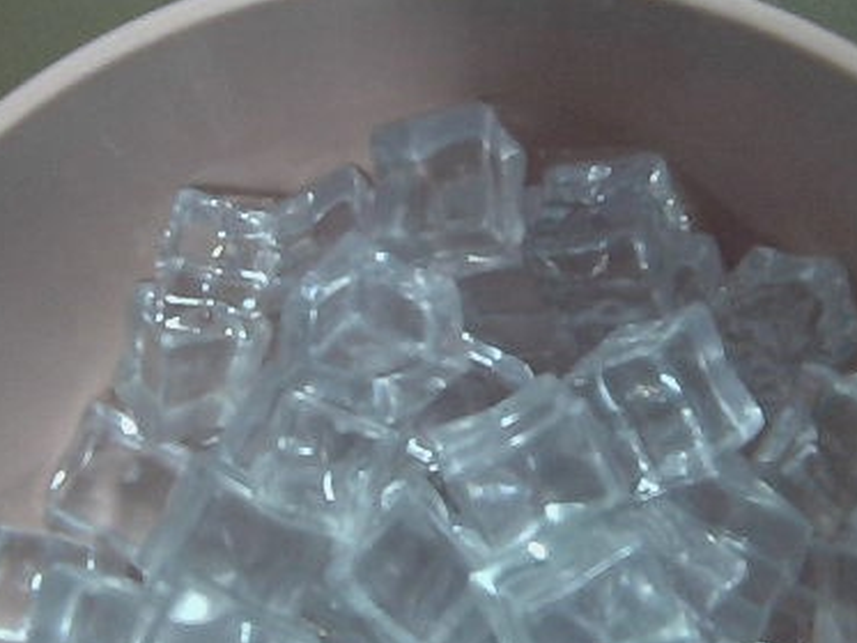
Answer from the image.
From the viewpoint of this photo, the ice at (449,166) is 18.0 centimeters away.
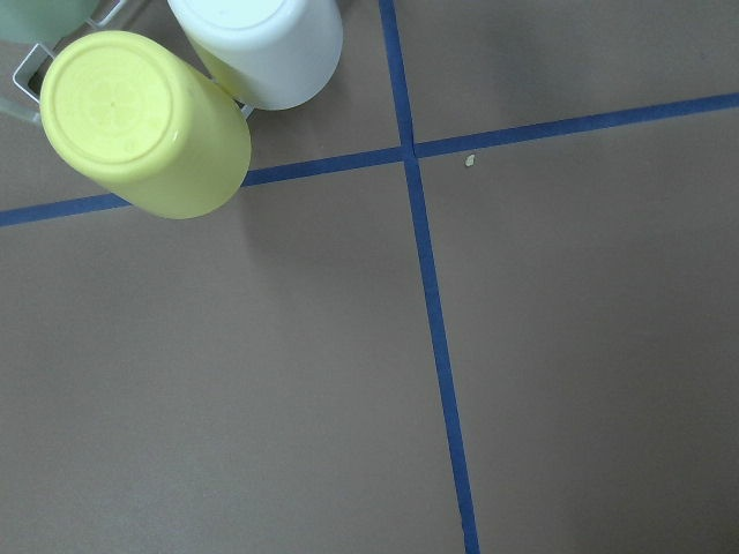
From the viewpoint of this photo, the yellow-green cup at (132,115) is 20.1 centimeters away.
